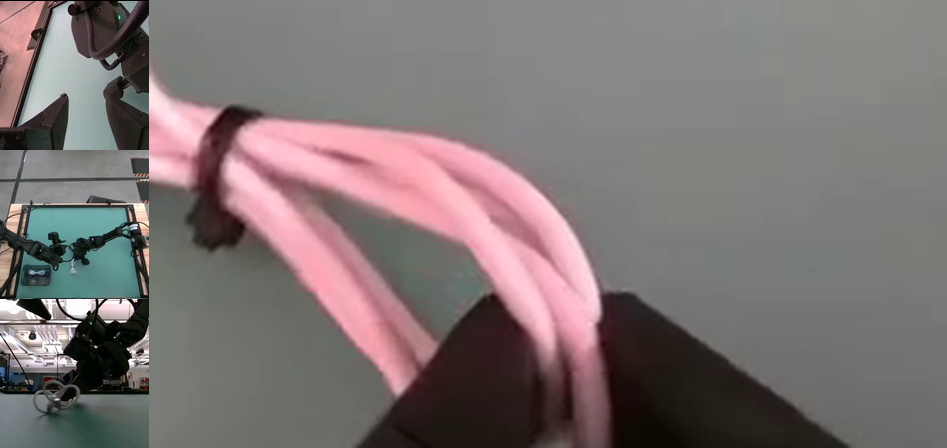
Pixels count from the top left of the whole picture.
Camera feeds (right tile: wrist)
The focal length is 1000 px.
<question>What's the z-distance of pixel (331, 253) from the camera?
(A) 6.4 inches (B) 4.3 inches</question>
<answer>B</answer>
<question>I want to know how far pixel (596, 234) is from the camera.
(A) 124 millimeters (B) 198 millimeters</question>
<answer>A</answer>
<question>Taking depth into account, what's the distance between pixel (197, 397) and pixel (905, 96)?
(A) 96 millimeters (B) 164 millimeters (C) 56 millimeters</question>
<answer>A</answer>
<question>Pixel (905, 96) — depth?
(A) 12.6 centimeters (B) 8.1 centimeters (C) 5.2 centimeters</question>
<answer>A</answer>
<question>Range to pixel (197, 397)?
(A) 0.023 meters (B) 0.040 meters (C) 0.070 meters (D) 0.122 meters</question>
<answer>D</answer>
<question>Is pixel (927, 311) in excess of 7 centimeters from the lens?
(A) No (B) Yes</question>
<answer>B</answer>
